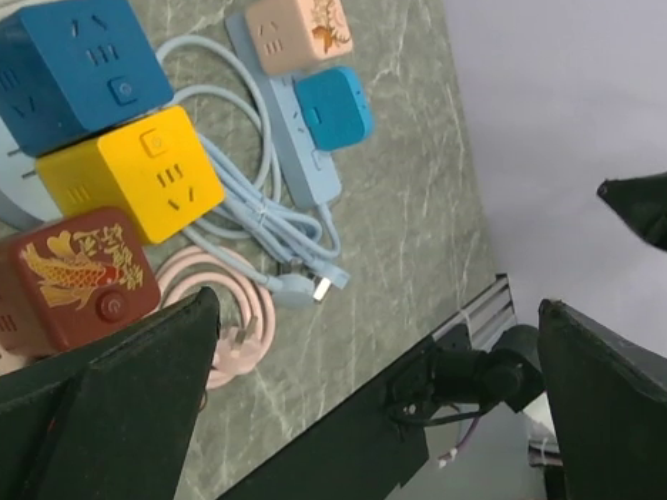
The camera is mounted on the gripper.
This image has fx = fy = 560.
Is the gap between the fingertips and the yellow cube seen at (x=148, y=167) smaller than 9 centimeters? No.
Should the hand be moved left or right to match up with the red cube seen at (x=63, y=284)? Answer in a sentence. Measured against the claw, the red cube seen at (x=63, y=284) lies left.
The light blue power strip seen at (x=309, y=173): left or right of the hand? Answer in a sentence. Relative to the end effector, the light blue power strip seen at (x=309, y=173) falls on the left.
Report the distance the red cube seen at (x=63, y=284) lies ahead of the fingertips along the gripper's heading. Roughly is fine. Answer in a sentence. The approach-axis offset between the TCP and the red cube seen at (x=63, y=284) is 2 inches.
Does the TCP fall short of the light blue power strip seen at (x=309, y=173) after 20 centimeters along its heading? Yes.
